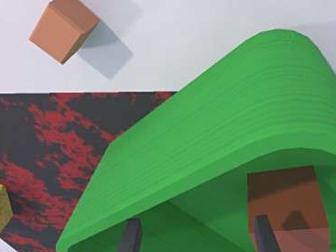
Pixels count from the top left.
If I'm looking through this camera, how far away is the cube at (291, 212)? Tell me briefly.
Maybe 17.7 cm.

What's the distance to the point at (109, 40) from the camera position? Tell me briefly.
Approximately 17.2 cm.

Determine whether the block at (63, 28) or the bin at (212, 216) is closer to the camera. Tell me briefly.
The block is nearer.

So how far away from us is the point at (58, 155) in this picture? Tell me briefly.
The camera is 26.2 cm from the point at (58, 155).

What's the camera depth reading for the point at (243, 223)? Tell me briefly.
Around 27.7 cm.

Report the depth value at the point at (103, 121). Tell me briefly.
Somewhere near 22.0 cm.

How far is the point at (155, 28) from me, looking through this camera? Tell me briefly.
Looks like 15.9 cm.

